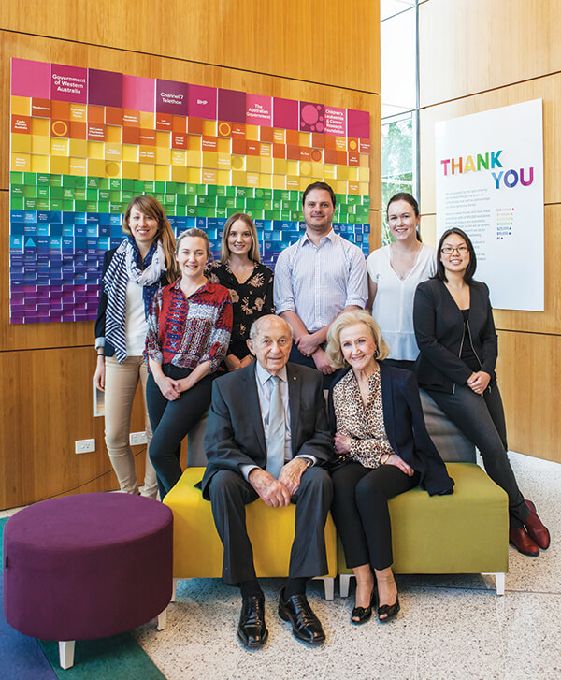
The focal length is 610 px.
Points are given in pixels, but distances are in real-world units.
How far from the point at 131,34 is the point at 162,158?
0.81 metres

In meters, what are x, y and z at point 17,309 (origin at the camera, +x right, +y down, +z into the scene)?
(-1.61, -0.19, 3.71)

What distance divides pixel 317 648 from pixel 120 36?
3762 mm

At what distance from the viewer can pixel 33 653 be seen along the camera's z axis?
2.31 m

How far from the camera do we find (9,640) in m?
2.38

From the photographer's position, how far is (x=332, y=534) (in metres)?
2.65

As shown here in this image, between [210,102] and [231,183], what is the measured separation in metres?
0.57

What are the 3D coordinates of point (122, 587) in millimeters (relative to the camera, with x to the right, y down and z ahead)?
(-574, 897, 2191)

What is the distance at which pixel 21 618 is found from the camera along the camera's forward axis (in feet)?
7.09

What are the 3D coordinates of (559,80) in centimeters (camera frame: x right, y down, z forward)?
(219, -204, 476)

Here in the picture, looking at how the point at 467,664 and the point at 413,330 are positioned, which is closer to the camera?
the point at 467,664

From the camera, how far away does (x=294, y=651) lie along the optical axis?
2.34m

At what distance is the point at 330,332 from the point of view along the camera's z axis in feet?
9.79

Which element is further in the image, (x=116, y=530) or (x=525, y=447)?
(x=525, y=447)

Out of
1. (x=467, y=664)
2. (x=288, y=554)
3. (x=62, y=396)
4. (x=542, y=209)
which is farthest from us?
(x=542, y=209)

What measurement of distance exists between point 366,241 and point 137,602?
3.48 m

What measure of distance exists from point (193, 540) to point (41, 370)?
1784mm

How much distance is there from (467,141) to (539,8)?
3.72 feet

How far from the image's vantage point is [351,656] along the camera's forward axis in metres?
2.30

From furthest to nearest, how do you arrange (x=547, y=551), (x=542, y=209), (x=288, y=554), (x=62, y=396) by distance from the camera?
(x=542, y=209), (x=62, y=396), (x=547, y=551), (x=288, y=554)

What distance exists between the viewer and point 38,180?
374cm

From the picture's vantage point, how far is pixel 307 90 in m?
4.69

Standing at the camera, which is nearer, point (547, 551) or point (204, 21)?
point (547, 551)
